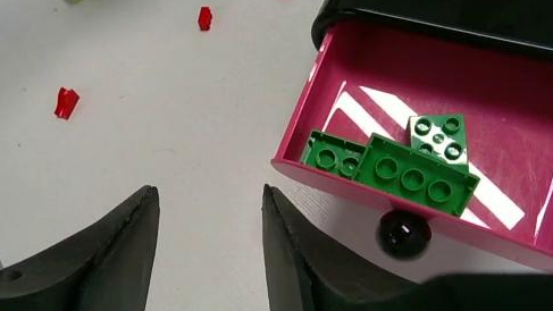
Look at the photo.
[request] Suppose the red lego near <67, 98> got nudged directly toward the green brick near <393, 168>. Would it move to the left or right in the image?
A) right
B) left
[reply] A) right
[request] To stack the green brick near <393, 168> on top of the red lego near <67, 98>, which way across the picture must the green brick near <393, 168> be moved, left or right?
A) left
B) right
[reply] A) left
